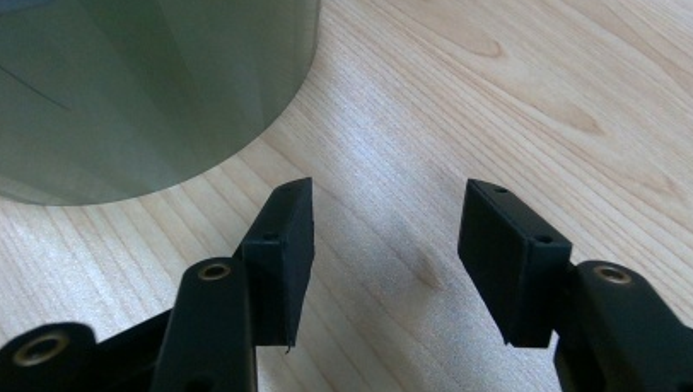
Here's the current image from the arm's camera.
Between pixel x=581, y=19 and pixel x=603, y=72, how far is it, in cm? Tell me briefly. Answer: Straight-line distance, pixel x=603, y=72 to pixel x=581, y=19: 3.1 centimeters.
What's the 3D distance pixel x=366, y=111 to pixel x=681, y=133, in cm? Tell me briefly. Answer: distance from pixel x=366, y=111 to pixel x=681, y=133 is roughly 12.9 centimeters
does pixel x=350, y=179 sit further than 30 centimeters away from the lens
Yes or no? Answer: no
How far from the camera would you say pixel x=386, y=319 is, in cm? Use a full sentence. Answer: From the viewpoint of this photo, pixel x=386, y=319 is 11.4 centimeters away.
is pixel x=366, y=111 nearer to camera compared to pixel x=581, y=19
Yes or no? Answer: yes
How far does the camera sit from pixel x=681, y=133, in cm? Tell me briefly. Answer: The picture puts pixel x=681, y=133 at a depth of 14.7 centimeters.
